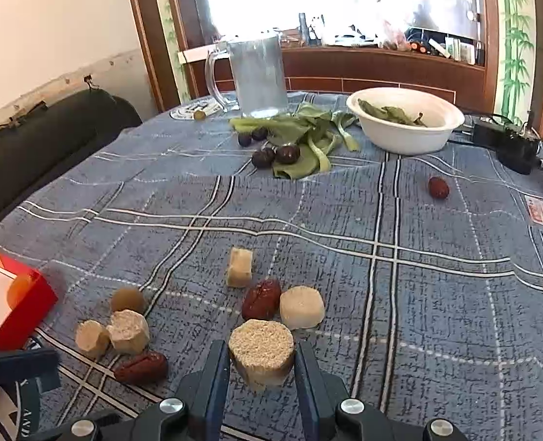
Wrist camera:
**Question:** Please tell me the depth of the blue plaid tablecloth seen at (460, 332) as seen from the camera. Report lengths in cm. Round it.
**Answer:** 14 centimetres

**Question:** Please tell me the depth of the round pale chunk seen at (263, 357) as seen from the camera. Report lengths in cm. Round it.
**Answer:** 11 centimetres

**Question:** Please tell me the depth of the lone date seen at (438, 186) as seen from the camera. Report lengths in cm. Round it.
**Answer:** 25 centimetres

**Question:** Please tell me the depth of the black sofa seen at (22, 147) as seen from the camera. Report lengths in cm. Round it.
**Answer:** 81 centimetres

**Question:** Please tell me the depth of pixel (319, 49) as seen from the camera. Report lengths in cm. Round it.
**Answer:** 93 centimetres

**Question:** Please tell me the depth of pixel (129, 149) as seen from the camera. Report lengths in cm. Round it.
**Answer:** 47 centimetres

